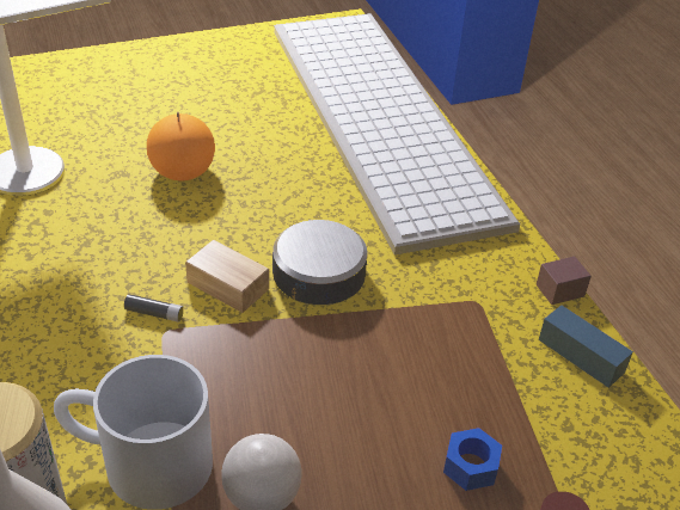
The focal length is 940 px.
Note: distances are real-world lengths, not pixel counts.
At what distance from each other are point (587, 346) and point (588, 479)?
0.116 meters

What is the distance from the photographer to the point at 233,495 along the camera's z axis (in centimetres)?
64.1

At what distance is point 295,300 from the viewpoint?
82.9cm

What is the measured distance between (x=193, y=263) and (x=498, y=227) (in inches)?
11.65

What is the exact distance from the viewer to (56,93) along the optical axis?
3.486 feet

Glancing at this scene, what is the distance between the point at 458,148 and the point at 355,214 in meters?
0.145

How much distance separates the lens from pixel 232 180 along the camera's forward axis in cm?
95.9

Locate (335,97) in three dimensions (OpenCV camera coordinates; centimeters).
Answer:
(-0.5, -17.7, 105.3)

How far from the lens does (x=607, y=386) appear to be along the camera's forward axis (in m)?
0.777

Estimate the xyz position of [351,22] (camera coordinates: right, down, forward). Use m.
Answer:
(0.015, -0.294, 1.184)

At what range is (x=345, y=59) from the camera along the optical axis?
1.116m

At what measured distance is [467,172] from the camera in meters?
0.963

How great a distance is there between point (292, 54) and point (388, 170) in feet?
0.827

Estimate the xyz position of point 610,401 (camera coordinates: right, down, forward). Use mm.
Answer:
(220, 120, 766)

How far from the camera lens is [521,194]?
242.7 cm

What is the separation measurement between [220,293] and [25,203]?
9.44 inches

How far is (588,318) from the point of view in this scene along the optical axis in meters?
0.836
